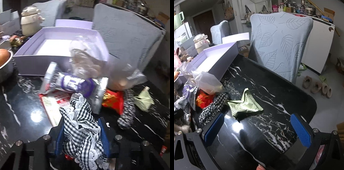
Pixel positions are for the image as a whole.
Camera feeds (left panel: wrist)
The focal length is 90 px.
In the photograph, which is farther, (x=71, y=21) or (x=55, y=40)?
(x=71, y=21)

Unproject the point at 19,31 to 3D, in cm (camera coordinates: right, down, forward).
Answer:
(-42.2, -37.4, 44.2)

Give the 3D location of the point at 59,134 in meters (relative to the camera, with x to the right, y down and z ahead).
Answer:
(-0.024, 0.046, 0.078)

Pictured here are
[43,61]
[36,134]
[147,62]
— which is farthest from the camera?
[147,62]

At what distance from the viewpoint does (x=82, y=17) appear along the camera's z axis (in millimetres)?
1833

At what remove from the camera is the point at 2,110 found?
0.136 metres

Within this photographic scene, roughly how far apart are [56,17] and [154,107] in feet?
2.089

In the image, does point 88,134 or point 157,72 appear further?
point 157,72

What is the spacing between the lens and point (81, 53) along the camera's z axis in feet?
0.491

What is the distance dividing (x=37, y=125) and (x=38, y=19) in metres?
0.458

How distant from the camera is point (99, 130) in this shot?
9.4cm

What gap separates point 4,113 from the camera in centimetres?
13.3

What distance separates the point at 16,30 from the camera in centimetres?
43.6

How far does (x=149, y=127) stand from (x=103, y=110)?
0.125 meters

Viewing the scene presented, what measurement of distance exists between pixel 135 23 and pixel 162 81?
6.462 ft

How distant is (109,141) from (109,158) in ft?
0.050

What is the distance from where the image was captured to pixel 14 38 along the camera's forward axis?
27.5 centimetres

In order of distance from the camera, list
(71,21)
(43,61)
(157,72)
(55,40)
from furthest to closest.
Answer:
(157,72) > (71,21) > (55,40) > (43,61)

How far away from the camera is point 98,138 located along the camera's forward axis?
0.088 meters

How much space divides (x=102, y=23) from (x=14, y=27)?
57.2cm

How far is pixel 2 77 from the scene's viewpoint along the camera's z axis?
162 mm

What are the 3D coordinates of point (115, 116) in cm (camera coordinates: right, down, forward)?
(6.1, 6.2, 17.5)
